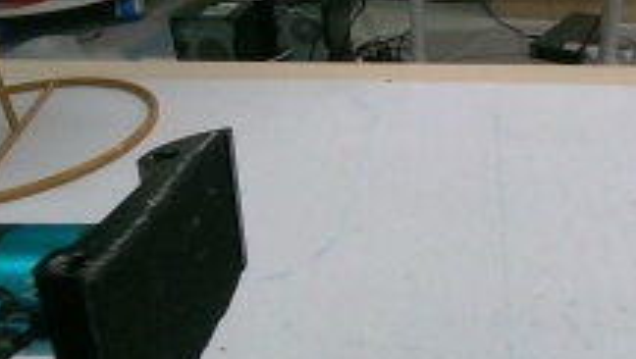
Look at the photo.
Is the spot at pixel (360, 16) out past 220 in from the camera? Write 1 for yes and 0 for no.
0
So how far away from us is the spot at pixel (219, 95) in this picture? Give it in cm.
42.9 cm from the camera.
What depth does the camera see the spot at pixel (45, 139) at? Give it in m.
Estimated at 0.396 m.
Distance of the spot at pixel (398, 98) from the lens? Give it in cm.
Close to 40.2 cm.
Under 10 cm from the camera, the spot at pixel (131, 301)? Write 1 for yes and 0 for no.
1
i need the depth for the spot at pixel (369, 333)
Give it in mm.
234 mm, roughly.
